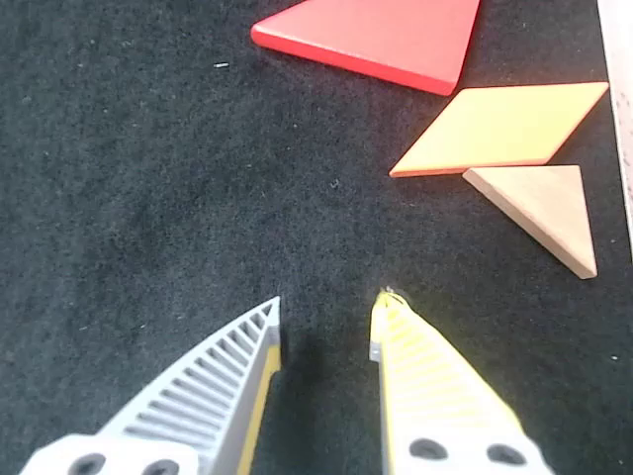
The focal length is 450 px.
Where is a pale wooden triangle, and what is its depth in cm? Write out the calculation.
Position in the image: (541, 197)
Edges: (525, 229), (579, 167)
Size in pixels = sqrt((579 - 525)^2 + (229 - 167)^2) = 82 px
Physical size ≈ 2.9 cm
Distance from the camera = focal length * physical size / size in pixels = 450 * 2.9 / 82 = 15.9 cm
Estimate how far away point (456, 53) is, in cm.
16.1
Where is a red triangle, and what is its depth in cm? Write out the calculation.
Position in the image: (403, 42)
Edges: (269, 47), (466, 47)
Size in pixels = 466 - 269 = 197 px
Physical size ≈ 7.2 cm
Distance from the camera = focal length * physical size / size in pixels = 450 * 7.2 / 197 = 16.4 cm
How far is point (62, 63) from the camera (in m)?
0.16
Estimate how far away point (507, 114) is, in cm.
15.8
